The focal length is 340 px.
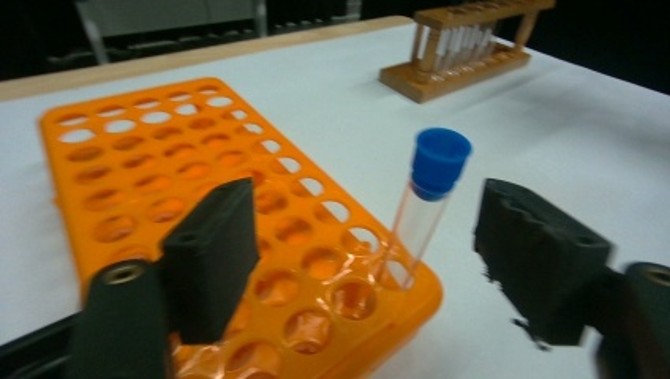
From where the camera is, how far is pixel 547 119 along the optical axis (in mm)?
374

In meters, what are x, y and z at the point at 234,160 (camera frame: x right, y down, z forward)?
(-0.058, -0.017, 0.201)

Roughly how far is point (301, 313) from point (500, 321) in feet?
0.403

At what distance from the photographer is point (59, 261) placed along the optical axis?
194mm

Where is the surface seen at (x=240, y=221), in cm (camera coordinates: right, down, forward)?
(-2.3, 0.8, 8.5)

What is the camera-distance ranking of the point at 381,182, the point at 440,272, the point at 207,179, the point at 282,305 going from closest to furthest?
the point at 282,305
the point at 207,179
the point at 440,272
the point at 381,182

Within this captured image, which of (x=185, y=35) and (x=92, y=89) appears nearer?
(x=92, y=89)

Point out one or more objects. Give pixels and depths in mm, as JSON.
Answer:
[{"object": "orange tube rack", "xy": [158, 190], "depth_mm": 177}, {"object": "blue cap", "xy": [438, 160], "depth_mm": 97}]

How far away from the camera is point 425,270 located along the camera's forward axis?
15.2cm

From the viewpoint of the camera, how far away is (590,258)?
0.214 ft

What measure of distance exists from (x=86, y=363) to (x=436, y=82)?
0.397 metres

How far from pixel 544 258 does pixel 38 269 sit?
242mm

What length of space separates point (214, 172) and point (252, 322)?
9.1cm

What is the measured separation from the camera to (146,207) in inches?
6.49

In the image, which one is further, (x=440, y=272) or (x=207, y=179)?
(x=440, y=272)

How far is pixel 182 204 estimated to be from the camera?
170mm

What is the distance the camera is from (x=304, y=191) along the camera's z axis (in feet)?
0.615

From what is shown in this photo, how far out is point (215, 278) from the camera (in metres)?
0.072
